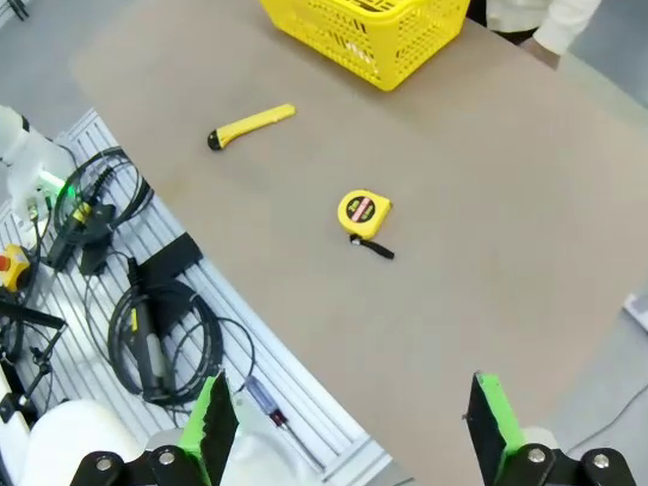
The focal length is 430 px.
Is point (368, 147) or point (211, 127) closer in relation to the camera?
point (368, 147)

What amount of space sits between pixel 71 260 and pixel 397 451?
75.2 cm

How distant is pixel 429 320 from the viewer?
509 mm

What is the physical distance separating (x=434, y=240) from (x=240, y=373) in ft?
1.236

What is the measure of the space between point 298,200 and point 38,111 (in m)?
2.545

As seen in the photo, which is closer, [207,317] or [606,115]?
[606,115]

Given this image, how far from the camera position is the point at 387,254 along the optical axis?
0.539 meters

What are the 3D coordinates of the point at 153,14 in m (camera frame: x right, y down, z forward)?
(-0.396, -0.521, 0.847)

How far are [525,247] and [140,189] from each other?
0.708 meters

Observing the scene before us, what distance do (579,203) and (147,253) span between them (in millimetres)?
744

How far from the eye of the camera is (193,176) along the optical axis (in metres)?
0.651

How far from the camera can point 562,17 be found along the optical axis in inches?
23.61

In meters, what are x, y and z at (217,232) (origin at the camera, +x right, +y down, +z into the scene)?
(-0.152, -0.015, 0.607)

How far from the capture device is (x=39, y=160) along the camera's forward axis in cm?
79.7

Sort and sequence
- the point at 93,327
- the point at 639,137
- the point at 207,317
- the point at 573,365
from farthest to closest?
the point at 93,327
the point at 207,317
the point at 639,137
the point at 573,365

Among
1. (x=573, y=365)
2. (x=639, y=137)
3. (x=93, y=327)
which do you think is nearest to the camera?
(x=573, y=365)

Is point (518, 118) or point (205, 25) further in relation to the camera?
point (205, 25)

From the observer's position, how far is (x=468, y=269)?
1.708 ft

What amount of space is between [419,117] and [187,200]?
367 mm

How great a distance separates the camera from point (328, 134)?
0.628 m

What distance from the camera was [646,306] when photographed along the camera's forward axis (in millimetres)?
1198

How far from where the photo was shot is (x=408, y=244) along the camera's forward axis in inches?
21.53

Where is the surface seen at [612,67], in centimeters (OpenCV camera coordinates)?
(134.8, -84.1, 160.4)
